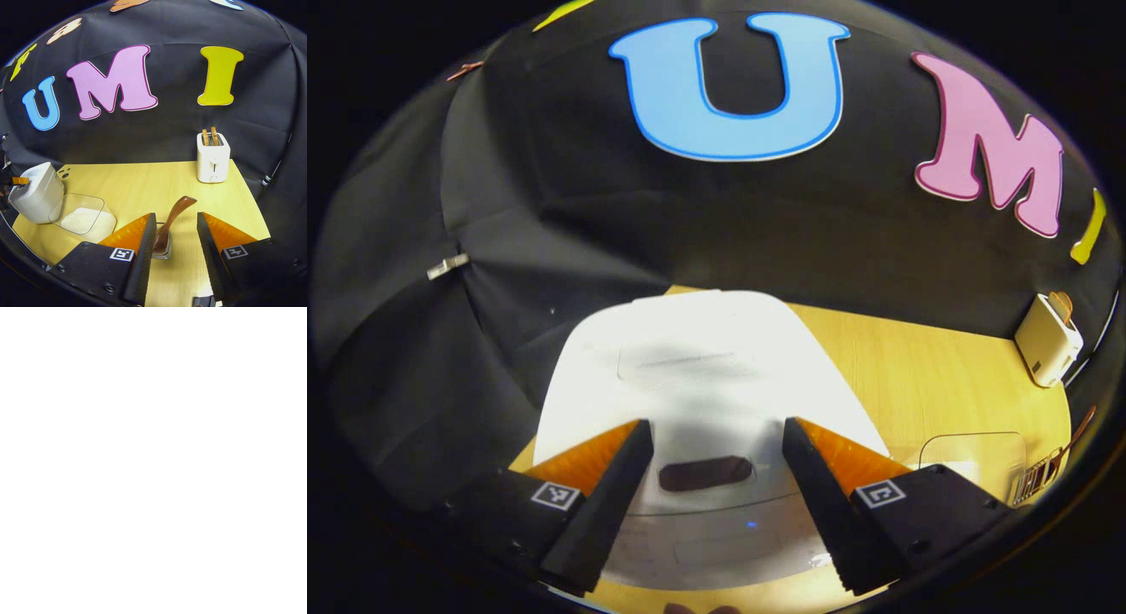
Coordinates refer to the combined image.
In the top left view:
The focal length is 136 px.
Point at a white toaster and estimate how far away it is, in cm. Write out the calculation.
Location: (212, 158)
Opposite edges: (197, 158), (229, 158)
Size in pixels = 229 - 197 = 32 px
True size ~ 11.8 cm
Depth = focal length * true size / size in pixels = 136 * 11.8 / 32 = 50.2 cm
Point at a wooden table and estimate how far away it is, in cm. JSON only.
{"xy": [136, 188], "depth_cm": 55.3}
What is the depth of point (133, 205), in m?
0.463
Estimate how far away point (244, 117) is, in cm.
51.0
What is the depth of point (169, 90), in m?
0.446
